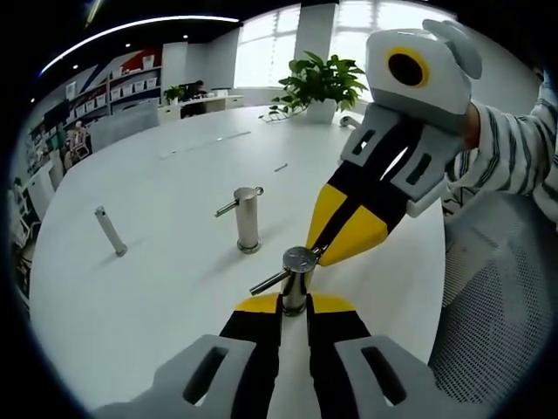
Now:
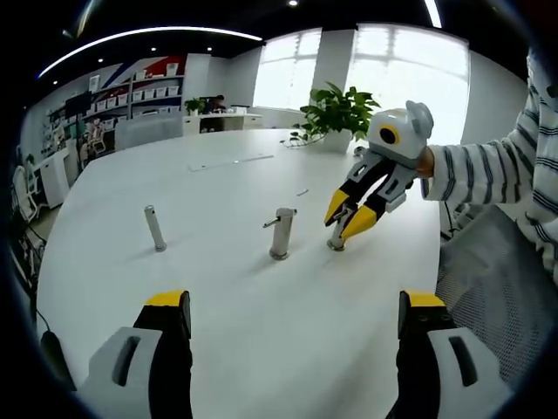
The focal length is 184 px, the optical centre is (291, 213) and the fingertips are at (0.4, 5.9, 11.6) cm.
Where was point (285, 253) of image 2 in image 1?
[256, 244]
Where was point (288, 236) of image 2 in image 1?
[254, 222]
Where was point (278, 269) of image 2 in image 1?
[245, 264]
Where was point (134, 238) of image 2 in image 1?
[99, 245]
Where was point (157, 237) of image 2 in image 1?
[114, 240]
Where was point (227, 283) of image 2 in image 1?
[186, 288]
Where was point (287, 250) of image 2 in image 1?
[258, 241]
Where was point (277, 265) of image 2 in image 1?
[246, 260]
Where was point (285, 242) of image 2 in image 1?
[253, 230]
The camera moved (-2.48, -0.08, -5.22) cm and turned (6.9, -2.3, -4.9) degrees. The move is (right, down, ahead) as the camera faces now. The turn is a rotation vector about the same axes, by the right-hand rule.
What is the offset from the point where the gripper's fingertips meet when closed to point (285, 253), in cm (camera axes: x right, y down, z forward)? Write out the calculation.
Match in image 1: (256, 244)
Lens distortion: small
Without the rotation = (256, 244) rotated by (-6.9, 2.3, 4.9) degrees = (259, 264)
Shift in x = 259 - 285 = -26 px
Pixels from centre = 259 - 291 = -32 px
Depth = (focal length * move right - pixels from centre * move ahead) / shift = (184 * (-2.48) - (-32) * (-5.22)) / (-26) = (-456.32 - 167.04) / (-26) = -623.36 / (-26) = 24.0 cm
Right of the camera = (x - centre x) * depth / focal length = (285 - 291) * 24.0 / 184 = -0.8 cm
Down from the camera = (y - centre y) * depth / focal length = (253 - 213) * 24.0 / 184 = 5.2 cm
Offset = (right, down, depth) - fingertips = (-0.8, 5.2, 24.0) - (0.4, 5.9, 11.6) = (-1.2, -0.7, 12.4) cm
Between the fingers? no
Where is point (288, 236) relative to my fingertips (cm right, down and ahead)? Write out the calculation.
Match in image 1: (254, 222)
Lens distortion: small
Without the rotation = (254, 222) rotated by (-6.9, 2.3, 4.9) degrees = (260, 241)
Shift in x = 260 - 288 = -28 px
Pixels from centre = 260 - 291 = -31 px
Depth = (focal length * move right - pixels from centre * move ahead) / shift = (184 * (-2.48) - (-31) * (-5.22)) / (-28) = (-456.32 - 161.82) / (-28) = -618.14 / (-28) = 22.1 cm
Right of the camera = (x - centre x) * depth / focal length = (288 - 291) * 22.1 / 184 = -0.4 cm
Down from the camera = (y - centre y) * depth / focal length = (236 - 213) * 22.1 / 184 = 2.8 cm
Offset = (right, down, depth) - fingertips = (-0.4, 2.8, 22.1) - (0.4, 5.9, 11.6) = (-0.8, -3.1, 10.5) cm
Between the fingers? no
